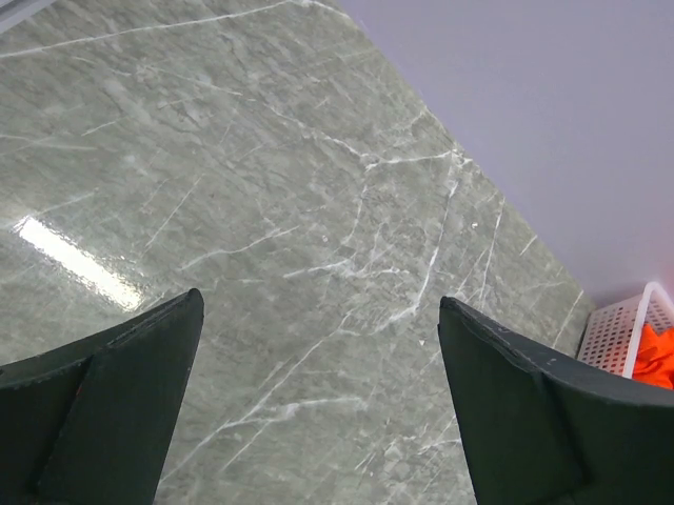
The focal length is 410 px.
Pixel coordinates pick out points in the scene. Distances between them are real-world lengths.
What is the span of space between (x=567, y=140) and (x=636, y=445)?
1.876 feet

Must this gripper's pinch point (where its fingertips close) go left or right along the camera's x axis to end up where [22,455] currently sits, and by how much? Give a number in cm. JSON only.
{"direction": "left", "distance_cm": 4.5}

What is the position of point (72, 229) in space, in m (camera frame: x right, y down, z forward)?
(-0.212, -0.020, 0.329)

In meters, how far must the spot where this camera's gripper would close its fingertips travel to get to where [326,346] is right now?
0.295

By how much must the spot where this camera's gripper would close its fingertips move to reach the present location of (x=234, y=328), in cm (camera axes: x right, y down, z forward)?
(-8.9, 5.1, 23.6)

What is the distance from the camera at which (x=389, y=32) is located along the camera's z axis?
53.2 cm

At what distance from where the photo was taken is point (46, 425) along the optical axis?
0.232 feet

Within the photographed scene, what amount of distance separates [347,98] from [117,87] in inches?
10.11

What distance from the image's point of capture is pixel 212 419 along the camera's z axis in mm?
361

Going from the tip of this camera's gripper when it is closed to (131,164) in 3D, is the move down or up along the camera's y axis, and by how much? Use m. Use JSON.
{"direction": "up", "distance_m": 0.098}

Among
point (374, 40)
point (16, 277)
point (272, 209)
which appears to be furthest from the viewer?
point (374, 40)

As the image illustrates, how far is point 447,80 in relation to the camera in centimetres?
54.7

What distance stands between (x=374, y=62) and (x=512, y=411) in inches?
21.26

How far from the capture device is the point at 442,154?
1.919 ft

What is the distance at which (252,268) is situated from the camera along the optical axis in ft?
1.326

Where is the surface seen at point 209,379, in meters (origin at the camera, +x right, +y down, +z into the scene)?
(-0.113, 0.111, 0.366)

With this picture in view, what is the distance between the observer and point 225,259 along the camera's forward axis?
0.392 meters

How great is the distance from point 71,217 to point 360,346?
30.3 cm

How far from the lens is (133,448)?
101 mm

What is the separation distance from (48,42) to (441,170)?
1.507ft

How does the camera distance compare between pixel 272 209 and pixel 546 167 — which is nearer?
pixel 272 209

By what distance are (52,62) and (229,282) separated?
0.780ft

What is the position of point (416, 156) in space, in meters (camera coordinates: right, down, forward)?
(0.109, -0.134, 0.555)

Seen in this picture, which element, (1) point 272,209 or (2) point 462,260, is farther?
(2) point 462,260

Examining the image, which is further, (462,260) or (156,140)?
(462,260)

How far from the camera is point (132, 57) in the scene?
37.8cm

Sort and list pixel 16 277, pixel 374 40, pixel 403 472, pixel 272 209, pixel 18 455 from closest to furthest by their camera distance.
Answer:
pixel 18 455 < pixel 16 277 < pixel 272 209 < pixel 403 472 < pixel 374 40
